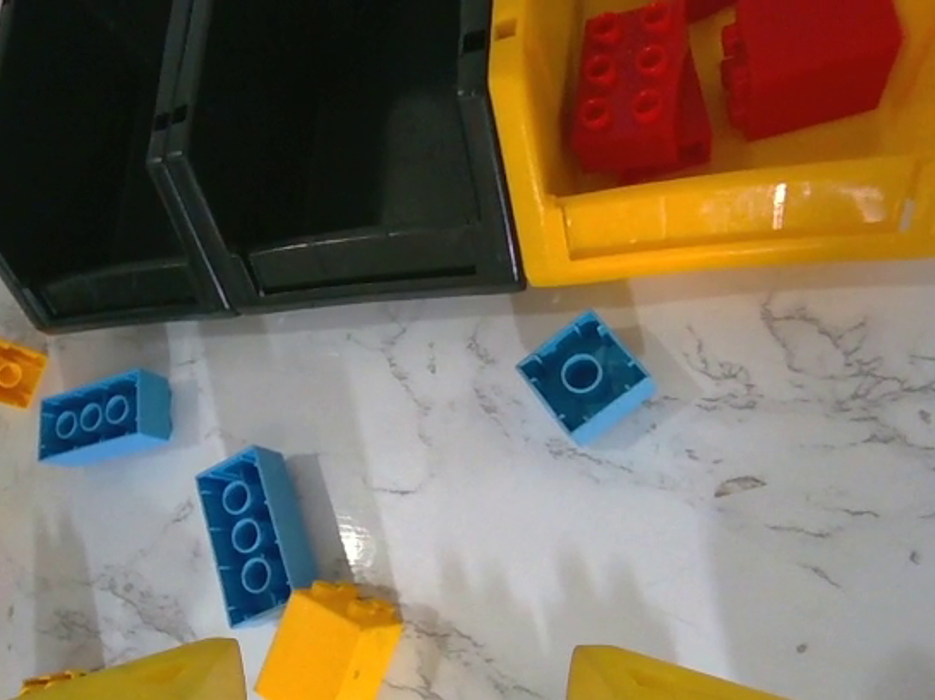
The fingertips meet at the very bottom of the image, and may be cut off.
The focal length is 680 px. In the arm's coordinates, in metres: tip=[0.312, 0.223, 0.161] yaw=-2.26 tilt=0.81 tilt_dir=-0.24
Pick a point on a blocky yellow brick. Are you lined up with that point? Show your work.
Blocky yellow brick: pixel (331, 652)
Where the gripper would land if it went straight down: (595, 642)
Error right in the picture ≈ -0.080 m
Error up in the picture ≈ -0.004 m
Picture right, in the arm's axes = (cos(yaw), sin(yaw)) = (cos(-2.26), sin(-2.26)) = (-0.636, -0.772)
Picture up, in the arm's axes = (-sin(yaw), cos(yaw)) = (0.772, -0.636)
Move = error right * picture right + error up * picture up = -0.080 * (-0.636, -0.772) + (-0.004) * (0.772, -0.636) = (0.048, 0.064) m
New position = tip + move = (0.312, 0.223) + (0.048, 0.064) = (0.360, 0.287) m
Distance to move = sqrt(0.048^2 + 0.064^2) = 0.080 m
Lined up (within 0.02 m)? 0.080 >= 0.02, so no
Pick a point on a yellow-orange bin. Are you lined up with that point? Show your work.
Yellow-orange bin: pixel (731, 213)
Where the gripper would land if it went straight down: (595, 642)
Error right in the picture ≈ 0.055 m
Error up in the picture ≈ 0.119 m
Picture right, in the arm's axes = (cos(yaw), sin(yaw)) = (cos(-2.26), sin(-2.26)) = (-0.636, -0.772)
Picture up, in the arm's axes = (-sin(yaw), cos(yaw)) = (0.772, -0.636)
Move = error right * picture right + error up * picture up = 0.055 * (-0.636, -0.772) + 0.119 * (0.772, -0.636) = (0.057, -0.118) m
New position = tip + move = (0.312, 0.223) + (0.057, -0.118) = (0.369, 0.105) m
Distance to move = sqrt(0.057^2 + (-0.118)^2) = 0.131 m
Lined up (within 0.02 m)? 0.131 >= 0.02, so no
